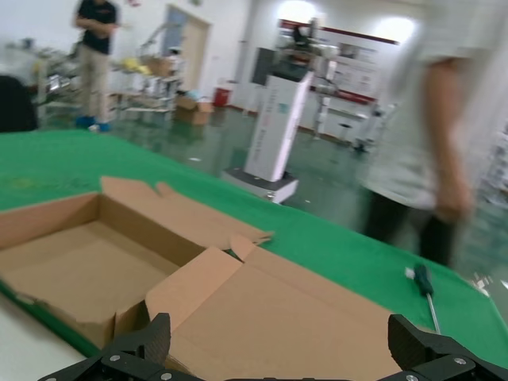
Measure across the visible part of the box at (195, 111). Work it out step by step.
Actual span ≈ 61.7 cm
Edge pixels: (176, 107), (209, 115)
Apparent span = √((209 − 176)² + (115 − 107)²) = 34 px
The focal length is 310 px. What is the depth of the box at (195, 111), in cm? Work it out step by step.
Distance from the camera = focal length × actual span / apparent span = 310 × 61.7 / 34 = 562.6 cm
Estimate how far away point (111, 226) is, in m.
0.534
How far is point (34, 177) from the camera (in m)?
0.638
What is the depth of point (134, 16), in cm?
519.5
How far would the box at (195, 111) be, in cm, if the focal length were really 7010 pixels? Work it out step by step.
Distance from the camera = focal length × actual span / apparent span = 7010 × 61.7 / 34 = 12721.1 cm
